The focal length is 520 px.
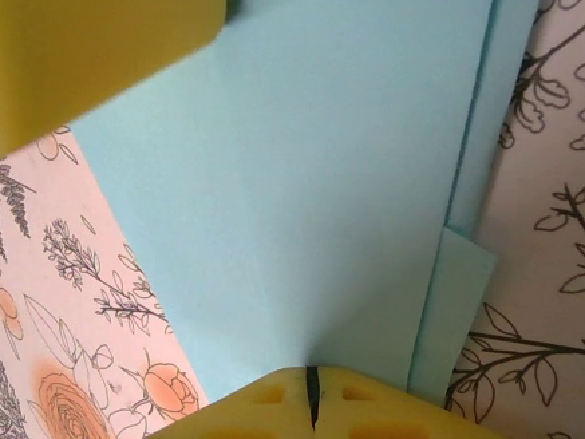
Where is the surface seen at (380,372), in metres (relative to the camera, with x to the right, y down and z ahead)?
(0.014, 0.025, 0.085)

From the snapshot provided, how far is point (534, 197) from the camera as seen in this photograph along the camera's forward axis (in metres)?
0.064

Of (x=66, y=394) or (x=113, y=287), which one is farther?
(x=66, y=394)

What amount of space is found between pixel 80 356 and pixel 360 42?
0.120m

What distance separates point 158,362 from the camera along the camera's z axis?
124 mm

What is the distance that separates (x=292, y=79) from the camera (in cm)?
7.7

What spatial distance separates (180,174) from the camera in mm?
98

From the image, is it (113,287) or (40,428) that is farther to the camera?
(40,428)

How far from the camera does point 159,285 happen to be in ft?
0.373

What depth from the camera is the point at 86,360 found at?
14.5 centimetres

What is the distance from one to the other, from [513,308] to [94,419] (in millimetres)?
129

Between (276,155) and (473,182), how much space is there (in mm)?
31

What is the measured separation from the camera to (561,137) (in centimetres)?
6.0

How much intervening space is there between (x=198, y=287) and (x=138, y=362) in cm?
3.7

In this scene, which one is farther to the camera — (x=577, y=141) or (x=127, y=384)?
(x=127, y=384)

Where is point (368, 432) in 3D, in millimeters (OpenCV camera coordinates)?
(10, 29, 72)

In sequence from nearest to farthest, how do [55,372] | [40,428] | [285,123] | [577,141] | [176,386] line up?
1. [577,141]
2. [285,123]
3. [176,386]
4. [55,372]
5. [40,428]

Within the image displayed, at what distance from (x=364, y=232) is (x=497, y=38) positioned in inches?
1.28

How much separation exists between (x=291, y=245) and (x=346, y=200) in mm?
14

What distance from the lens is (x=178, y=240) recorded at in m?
0.105

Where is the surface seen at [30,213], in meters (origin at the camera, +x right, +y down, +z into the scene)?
(-0.069, -0.002, 0.139)

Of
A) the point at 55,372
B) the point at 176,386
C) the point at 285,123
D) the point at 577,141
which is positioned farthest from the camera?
the point at 55,372

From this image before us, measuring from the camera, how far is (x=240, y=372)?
10.6cm
